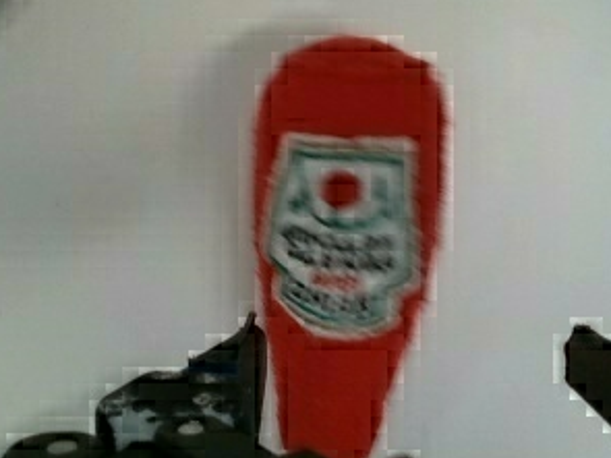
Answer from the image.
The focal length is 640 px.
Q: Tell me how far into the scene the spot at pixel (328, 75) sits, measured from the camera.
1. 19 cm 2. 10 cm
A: 1.
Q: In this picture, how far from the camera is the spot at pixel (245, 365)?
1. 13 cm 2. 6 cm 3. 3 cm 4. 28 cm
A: 1.
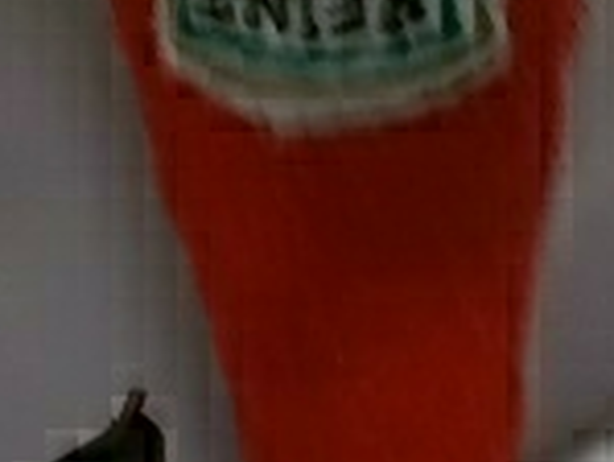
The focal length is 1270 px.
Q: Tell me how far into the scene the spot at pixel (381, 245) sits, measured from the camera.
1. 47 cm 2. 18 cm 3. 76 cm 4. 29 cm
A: 2.
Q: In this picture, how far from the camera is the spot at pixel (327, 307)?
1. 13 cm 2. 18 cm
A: 2.
